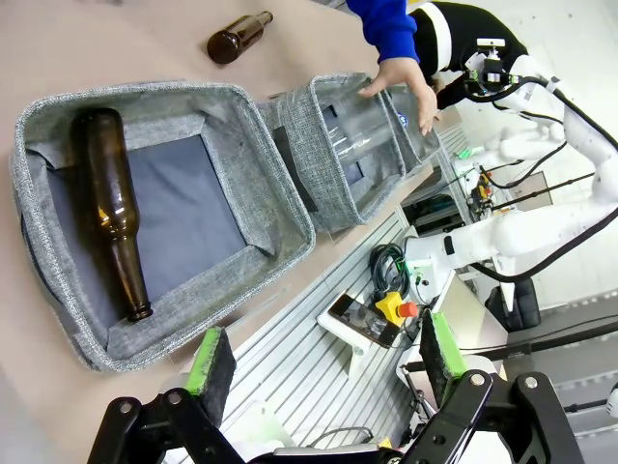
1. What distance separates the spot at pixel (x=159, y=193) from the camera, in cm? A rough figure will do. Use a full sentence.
The z-distance from the camera to the spot at pixel (x=159, y=193) is 36 cm.
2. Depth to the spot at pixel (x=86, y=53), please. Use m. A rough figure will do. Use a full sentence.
The spot at pixel (x=86, y=53) appears at a camera distance of 0.31 m.
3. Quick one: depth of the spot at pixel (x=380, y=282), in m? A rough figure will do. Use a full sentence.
Along the camera's viewing axis, the spot at pixel (x=380, y=282) is 0.89 m out.
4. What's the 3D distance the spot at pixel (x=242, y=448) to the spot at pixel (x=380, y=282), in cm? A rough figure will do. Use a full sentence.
The distance separating the spot at pixel (x=242, y=448) and the spot at pixel (x=380, y=282) is roughly 55 cm.
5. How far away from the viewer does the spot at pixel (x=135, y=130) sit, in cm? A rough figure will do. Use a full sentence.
From where the picture was taken, the spot at pixel (x=135, y=130) is about 34 cm away.
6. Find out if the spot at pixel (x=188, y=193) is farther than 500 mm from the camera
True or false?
false
